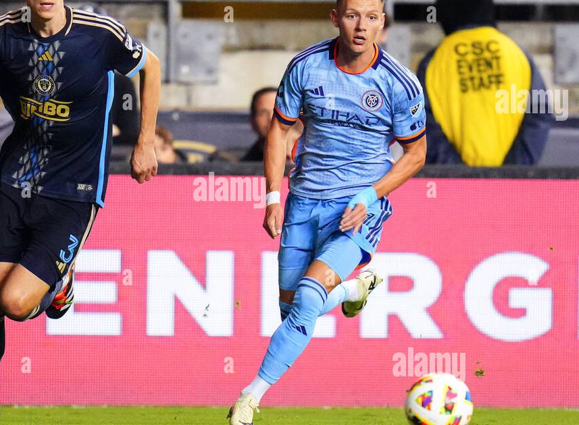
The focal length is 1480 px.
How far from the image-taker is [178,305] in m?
9.87

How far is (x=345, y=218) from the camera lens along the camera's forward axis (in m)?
7.56

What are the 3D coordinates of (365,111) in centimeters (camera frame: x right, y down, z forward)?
(40, -53, 775)

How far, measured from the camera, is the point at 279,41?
13.5 m

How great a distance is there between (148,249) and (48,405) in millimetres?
1240

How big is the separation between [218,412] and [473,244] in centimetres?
213

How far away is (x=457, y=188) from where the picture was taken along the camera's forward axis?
10118mm

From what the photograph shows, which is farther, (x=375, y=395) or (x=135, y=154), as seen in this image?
(x=375, y=395)

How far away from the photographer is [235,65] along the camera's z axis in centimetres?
1341

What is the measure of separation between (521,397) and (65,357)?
3089mm

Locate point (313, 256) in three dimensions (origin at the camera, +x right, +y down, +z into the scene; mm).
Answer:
(130, 233, 7921)

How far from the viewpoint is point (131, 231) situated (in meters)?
9.93

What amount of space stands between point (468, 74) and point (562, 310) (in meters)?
1.76

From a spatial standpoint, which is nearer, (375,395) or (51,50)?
(51,50)

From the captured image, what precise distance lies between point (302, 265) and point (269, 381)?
2.53ft

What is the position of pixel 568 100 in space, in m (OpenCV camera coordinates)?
(2.53, -1.02, 13.55)

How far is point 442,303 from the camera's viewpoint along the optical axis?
997 cm

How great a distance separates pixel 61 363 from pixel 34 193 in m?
2.33

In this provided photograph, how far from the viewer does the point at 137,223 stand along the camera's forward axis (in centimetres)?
995

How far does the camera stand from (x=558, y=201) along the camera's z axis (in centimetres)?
1015

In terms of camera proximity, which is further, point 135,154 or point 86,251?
point 86,251
